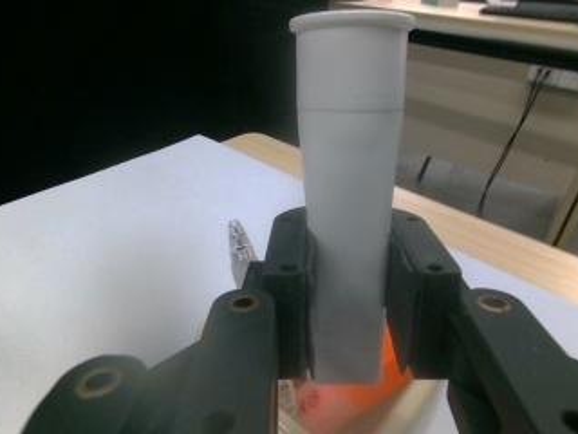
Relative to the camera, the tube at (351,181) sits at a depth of 0.08 metres.
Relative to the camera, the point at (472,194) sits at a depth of 1.69 metres.
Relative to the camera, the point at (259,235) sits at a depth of 0.37 metres.
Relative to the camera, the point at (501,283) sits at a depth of 0.32 metres.
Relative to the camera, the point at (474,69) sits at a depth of 1.24 metres.
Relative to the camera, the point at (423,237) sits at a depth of 0.09 metres.
